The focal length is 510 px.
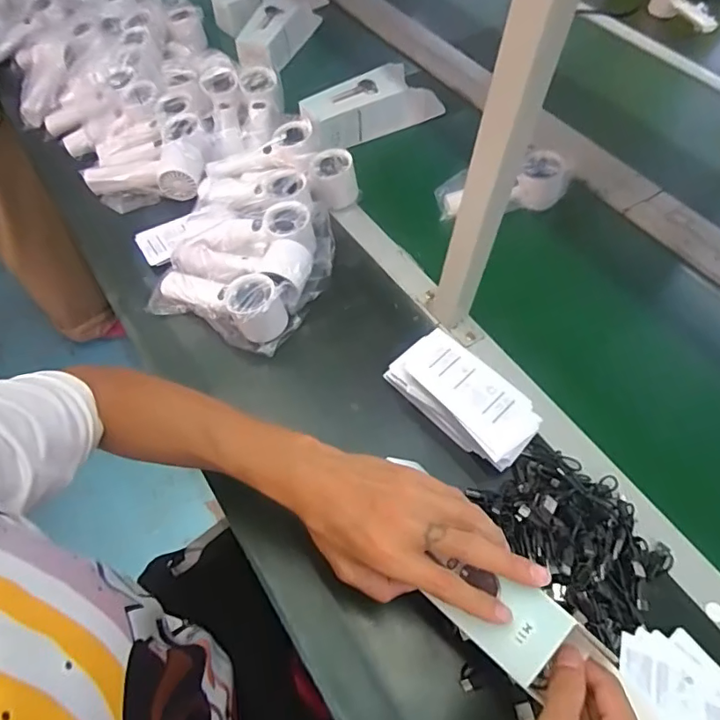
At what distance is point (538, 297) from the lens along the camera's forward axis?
2.346 feet

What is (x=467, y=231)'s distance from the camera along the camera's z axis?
0.502 metres

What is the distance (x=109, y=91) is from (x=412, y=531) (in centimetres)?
79.1

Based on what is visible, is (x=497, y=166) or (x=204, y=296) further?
(x=204, y=296)

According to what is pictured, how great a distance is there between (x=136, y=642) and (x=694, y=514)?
2.188 feet

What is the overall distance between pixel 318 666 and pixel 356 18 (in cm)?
117.7

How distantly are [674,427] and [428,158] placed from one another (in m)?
0.523

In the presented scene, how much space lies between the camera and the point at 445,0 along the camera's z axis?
1499 mm

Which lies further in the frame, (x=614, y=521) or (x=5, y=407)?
(x=614, y=521)

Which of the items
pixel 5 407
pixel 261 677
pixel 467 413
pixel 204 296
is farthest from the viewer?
pixel 261 677

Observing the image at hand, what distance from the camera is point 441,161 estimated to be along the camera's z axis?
79.3 cm

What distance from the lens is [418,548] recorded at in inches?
12.43

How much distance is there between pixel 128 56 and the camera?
2.649ft

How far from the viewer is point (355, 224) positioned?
690 mm

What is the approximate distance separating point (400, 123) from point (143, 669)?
0.796 metres

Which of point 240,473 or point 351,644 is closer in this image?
point 240,473

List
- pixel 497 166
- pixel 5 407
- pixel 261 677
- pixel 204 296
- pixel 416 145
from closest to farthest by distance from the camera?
pixel 5 407 → pixel 497 166 → pixel 204 296 → pixel 261 677 → pixel 416 145

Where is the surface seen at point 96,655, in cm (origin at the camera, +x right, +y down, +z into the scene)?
(-13.1, 14.6, 25.2)

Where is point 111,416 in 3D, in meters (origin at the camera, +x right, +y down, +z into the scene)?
(-0.198, 0.045, 0.406)

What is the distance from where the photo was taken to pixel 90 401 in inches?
15.76

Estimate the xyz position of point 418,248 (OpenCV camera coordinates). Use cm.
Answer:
(8.1, -15.4, 70.2)

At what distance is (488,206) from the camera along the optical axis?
473 millimetres

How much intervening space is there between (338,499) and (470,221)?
0.300 meters
